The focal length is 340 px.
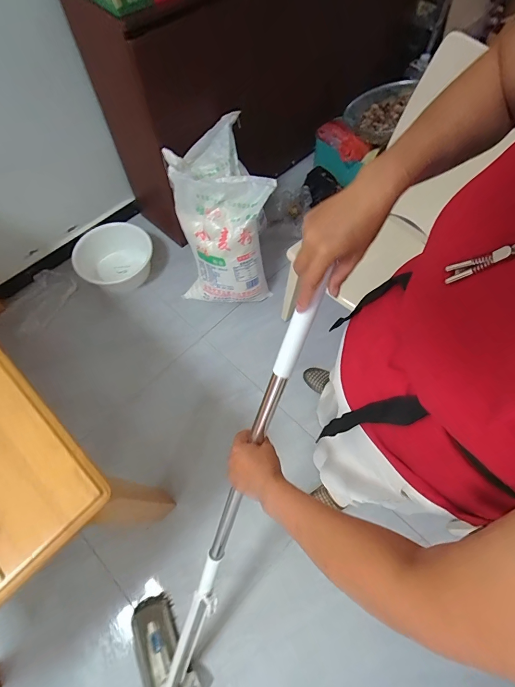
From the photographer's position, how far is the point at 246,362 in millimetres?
1493

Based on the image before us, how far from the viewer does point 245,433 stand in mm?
577

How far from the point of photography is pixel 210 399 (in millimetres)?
1419

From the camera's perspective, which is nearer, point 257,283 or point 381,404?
point 381,404

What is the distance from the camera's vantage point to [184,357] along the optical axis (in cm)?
153.1

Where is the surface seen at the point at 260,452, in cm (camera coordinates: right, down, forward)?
(0.5, 16.5, 52.1)

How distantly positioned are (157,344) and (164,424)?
38.9 centimetres

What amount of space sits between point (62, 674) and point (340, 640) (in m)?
0.869

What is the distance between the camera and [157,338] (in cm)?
157.3

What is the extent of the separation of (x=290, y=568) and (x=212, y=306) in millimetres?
1098

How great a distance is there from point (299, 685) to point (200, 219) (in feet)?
5.227

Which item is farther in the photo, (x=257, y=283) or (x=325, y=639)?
(x=257, y=283)

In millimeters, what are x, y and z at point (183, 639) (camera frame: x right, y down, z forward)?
(-175, 697, 810)

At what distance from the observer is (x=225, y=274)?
1.432 metres

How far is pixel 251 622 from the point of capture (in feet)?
3.615

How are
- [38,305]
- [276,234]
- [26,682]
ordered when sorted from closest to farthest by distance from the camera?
1. [26,682]
2. [38,305]
3. [276,234]

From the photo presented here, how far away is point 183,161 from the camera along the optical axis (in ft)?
4.301

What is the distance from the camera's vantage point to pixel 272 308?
5.218 ft

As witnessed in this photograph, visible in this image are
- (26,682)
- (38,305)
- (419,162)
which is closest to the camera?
(419,162)

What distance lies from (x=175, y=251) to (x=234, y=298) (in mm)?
482

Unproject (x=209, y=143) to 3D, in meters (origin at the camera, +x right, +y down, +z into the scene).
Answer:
(-0.192, -0.797, 1.369)

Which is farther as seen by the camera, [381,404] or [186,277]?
[186,277]

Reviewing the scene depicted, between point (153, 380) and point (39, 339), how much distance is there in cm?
53.6
